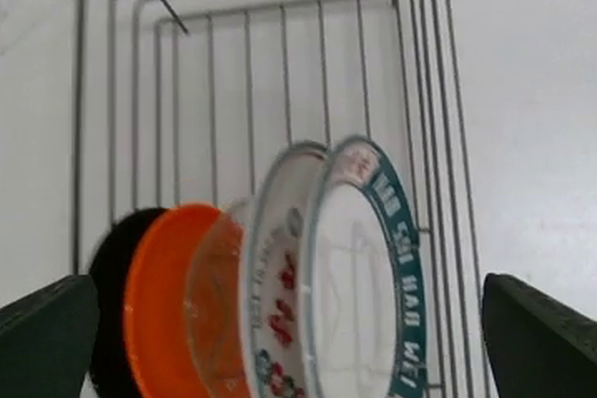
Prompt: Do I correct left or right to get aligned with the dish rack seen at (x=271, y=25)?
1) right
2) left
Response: 2

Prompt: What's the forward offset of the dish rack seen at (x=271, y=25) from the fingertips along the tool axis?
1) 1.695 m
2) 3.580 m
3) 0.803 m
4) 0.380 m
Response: 4

